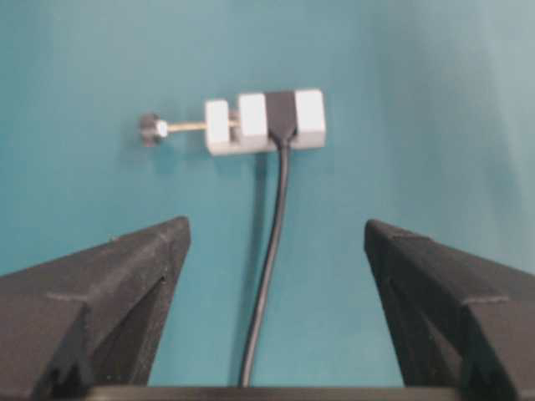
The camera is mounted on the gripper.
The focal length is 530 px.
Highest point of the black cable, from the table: 2 cm
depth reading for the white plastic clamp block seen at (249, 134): 29 cm
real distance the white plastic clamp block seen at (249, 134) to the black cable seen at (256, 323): 10 cm
